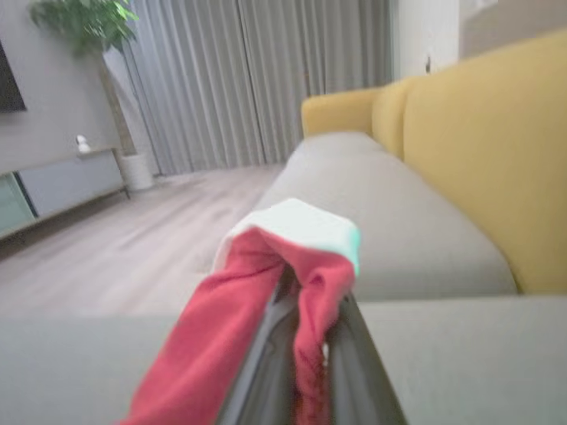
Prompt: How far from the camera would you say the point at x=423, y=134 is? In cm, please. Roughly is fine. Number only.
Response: 103

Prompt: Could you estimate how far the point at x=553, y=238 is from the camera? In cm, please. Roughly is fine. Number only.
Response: 39

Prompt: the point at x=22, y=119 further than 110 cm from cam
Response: yes

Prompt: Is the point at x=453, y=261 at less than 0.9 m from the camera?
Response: yes

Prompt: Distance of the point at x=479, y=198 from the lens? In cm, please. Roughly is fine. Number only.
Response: 60

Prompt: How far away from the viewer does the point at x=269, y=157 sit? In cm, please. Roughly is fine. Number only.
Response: 368

